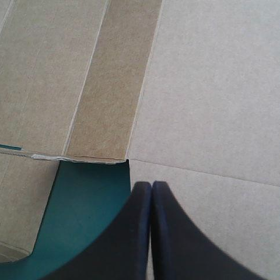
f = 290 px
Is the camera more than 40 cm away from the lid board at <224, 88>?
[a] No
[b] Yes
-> [a]
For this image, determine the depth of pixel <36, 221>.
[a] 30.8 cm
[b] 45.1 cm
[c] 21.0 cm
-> [a]
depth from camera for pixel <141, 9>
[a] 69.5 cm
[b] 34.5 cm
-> [b]
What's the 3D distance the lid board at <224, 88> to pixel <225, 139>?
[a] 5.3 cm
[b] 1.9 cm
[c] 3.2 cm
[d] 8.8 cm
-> [a]
